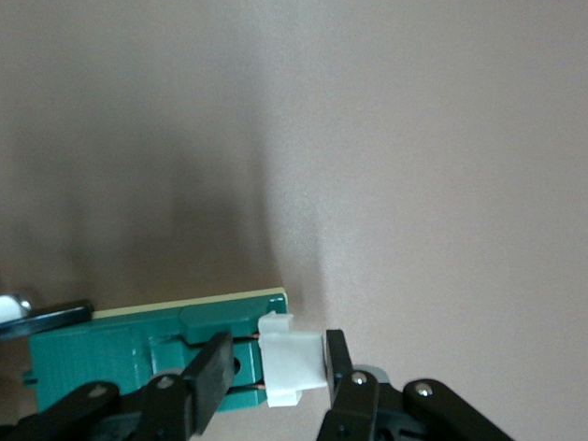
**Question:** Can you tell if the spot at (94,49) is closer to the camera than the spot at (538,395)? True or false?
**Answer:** True

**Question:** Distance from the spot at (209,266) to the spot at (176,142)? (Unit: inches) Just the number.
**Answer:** 2.8

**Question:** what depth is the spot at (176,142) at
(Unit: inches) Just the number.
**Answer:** 7.8

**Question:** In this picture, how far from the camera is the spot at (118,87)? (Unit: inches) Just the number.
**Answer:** 7.6

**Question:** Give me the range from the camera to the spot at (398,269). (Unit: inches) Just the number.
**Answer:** 8.5

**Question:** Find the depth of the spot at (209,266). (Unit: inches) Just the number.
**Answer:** 7.9

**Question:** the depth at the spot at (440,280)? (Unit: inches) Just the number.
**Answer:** 8.6

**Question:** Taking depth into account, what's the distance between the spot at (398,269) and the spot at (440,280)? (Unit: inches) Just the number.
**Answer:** 1.1

